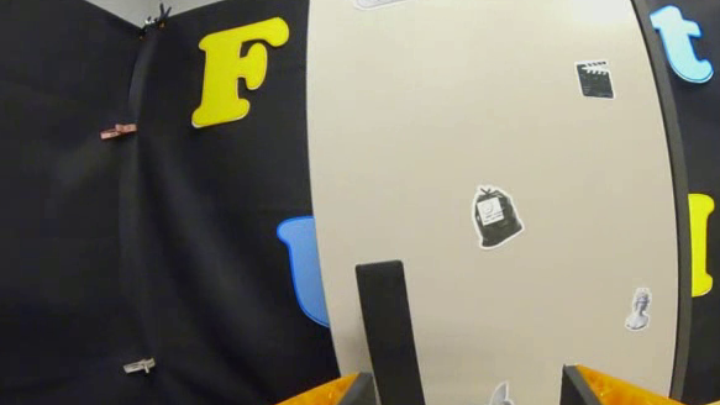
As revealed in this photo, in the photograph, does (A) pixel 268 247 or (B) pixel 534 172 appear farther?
(A) pixel 268 247

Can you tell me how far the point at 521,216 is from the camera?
1.030 ft

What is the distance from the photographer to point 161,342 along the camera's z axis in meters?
0.851

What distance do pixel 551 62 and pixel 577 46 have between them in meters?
0.046

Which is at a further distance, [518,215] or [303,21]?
[303,21]

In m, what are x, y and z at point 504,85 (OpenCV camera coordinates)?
(0.120, -0.117, 0.321)

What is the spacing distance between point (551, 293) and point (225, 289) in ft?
2.322

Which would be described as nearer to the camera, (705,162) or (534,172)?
(534,172)

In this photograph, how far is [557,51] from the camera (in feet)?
1.085

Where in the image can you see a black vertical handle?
(394, 348)

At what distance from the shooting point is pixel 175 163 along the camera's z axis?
2.947 feet

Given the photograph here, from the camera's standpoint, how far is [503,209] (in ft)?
1.025

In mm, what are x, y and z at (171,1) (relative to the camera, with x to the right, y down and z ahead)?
(-658, -709, 1046)

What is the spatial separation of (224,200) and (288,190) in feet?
0.513

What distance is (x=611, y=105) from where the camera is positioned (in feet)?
1.093

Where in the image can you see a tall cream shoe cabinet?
(492, 151)

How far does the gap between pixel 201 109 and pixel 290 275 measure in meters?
0.494

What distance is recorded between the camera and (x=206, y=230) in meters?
0.860

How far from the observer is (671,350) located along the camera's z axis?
323 mm
